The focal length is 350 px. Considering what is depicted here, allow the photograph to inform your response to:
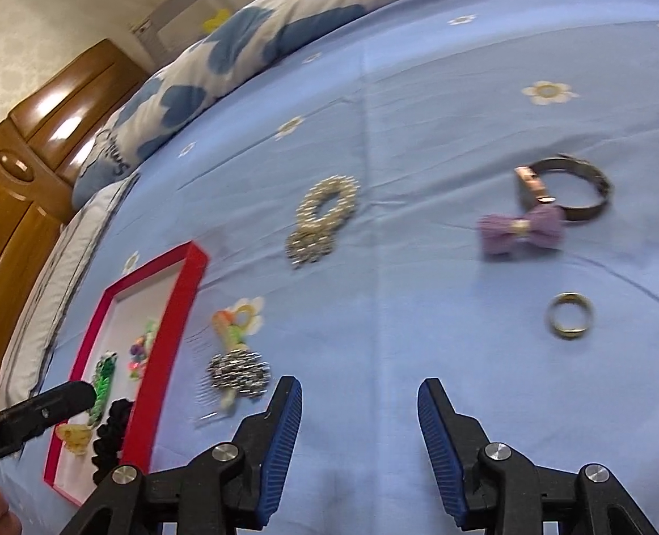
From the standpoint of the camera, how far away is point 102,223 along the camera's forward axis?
0.741 metres

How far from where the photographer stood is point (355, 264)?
0.798 ft

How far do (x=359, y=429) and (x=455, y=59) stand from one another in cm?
42.2

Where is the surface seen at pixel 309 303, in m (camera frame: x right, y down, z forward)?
(-0.014, 0.025, 0.243)

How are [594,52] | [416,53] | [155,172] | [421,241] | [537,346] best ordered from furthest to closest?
[155,172], [416,53], [594,52], [421,241], [537,346]

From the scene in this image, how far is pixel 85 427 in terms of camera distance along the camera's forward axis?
0.295 metres

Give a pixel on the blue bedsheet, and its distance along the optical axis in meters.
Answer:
[460, 94], 0.307 meters

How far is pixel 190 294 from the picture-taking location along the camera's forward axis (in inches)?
12.90

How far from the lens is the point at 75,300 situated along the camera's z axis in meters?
0.600

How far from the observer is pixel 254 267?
30.7cm

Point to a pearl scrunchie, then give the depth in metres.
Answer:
(321, 218), 0.282 metres

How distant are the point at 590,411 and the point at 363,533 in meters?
0.118

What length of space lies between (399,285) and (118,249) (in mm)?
588

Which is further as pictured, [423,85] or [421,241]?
[423,85]

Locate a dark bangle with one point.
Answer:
[578, 189]

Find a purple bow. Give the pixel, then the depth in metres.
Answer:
(519,232), 0.168 metres

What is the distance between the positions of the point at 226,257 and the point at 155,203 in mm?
360

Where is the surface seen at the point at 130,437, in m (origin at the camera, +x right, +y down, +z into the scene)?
(-0.159, 0.128, 0.217)

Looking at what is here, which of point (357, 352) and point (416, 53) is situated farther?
point (416, 53)

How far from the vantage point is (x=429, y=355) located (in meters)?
0.172

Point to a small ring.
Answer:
[569,314]

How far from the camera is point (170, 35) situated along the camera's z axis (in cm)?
136.0
